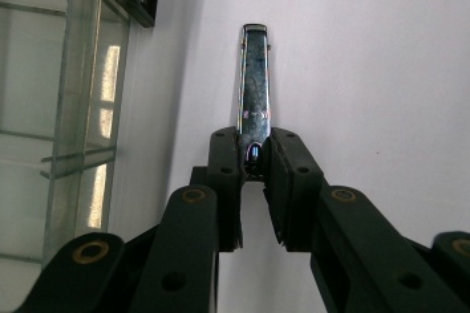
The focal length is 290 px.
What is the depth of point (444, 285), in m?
0.047
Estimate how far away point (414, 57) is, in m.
0.106
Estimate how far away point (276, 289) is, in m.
0.115
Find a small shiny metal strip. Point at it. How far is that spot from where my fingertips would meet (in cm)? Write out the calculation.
Where the fingertips would meet: pixel (260, 159), depth ≈ 11.2 cm
Small shiny metal strip: pixel (254, 74), depth ≈ 9.0 cm
Forward = object depth - fingertip depth = 9.0 - 11.2 = -2.2 cm
Right of the fingertips ≈ -0.4 cm
Down from the fingertips ≈ -2.7 cm
Total distance = sqrt(forward^2 + right^2 + down^2) = sqrt((-2.2)^2 + (-0.4)^2 + (-2.7)^2) = 3.5 cm
